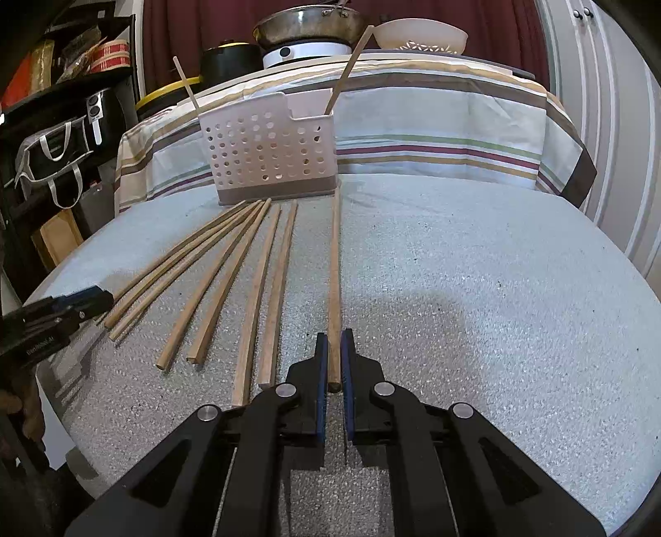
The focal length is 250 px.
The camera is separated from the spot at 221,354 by 13.3 cm.
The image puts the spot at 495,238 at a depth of 20.2 cm.
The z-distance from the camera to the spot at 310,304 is 15.9 cm.
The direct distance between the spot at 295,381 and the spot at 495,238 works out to 21.8 cm.
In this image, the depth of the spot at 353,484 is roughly 7.4 cm.
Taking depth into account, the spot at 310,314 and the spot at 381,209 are 16.2 cm apart.
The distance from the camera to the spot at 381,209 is 26.4 cm.
